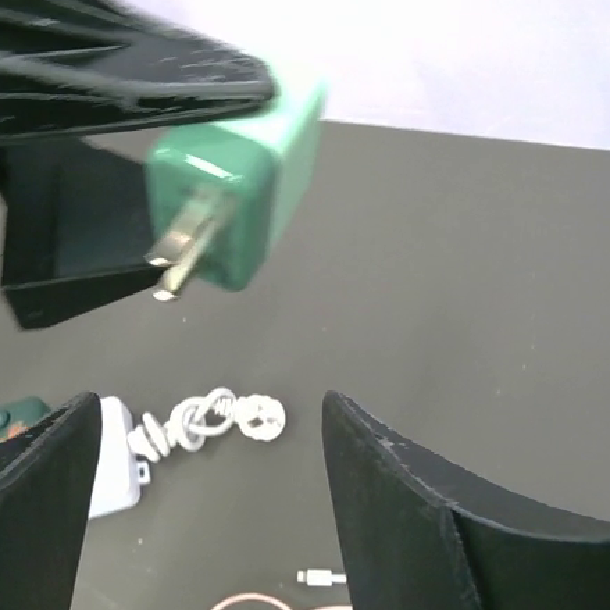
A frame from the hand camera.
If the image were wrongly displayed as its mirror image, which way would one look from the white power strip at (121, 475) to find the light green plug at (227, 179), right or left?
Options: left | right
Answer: left
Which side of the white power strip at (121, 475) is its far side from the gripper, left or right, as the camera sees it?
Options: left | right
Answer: left
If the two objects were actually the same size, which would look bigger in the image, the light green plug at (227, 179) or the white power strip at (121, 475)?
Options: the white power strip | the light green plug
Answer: the light green plug
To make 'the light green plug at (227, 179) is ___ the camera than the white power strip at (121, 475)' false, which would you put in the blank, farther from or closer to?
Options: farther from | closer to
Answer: farther from
